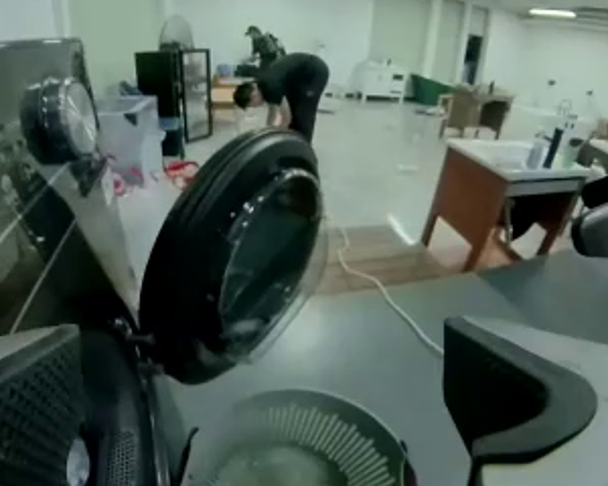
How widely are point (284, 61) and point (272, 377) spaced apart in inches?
93.79

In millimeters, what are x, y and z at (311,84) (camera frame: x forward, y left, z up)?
(2354, -87, 1331)

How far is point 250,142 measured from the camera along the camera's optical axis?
38.9cm

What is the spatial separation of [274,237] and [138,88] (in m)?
2.752

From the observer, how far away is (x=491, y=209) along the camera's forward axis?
114.7 cm

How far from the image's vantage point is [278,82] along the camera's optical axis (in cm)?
230.2

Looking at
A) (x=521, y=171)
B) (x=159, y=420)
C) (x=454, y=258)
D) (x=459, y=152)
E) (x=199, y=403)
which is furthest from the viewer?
(x=454, y=258)

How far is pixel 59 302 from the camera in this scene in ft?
0.568

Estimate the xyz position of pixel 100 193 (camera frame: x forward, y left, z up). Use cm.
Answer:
(25.2, 19.5, 4.2)

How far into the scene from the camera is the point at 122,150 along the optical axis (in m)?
1.232

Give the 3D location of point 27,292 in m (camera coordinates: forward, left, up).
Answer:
(0.132, 0.150, -0.035)

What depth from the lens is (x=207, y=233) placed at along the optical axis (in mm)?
351

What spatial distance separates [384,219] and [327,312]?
1.239m

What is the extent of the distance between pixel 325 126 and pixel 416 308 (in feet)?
11.743

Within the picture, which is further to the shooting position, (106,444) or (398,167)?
(398,167)

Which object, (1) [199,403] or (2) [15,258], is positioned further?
(1) [199,403]

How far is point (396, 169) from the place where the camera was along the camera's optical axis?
3.020 metres

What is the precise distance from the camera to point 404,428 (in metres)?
0.753

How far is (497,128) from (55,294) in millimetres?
5120

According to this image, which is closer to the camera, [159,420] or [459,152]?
[159,420]

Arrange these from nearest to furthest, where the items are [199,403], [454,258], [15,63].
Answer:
[15,63] < [199,403] < [454,258]

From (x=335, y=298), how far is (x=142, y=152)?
1.107 m

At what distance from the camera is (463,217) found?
1321mm
